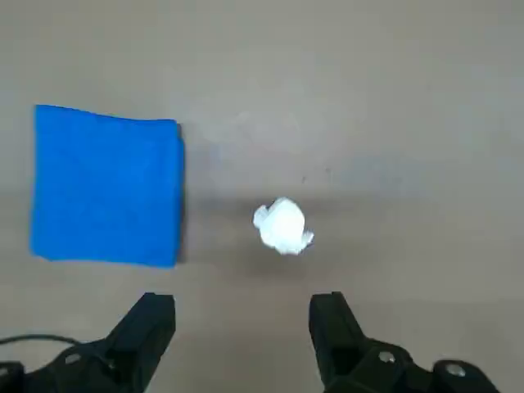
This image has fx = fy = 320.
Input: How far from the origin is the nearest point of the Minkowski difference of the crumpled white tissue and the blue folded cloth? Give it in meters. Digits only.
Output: 0.091
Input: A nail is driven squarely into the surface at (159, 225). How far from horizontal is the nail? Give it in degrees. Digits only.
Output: 86
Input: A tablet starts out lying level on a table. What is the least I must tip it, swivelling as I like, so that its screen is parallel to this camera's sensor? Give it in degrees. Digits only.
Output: 6
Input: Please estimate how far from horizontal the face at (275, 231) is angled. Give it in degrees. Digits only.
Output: 10
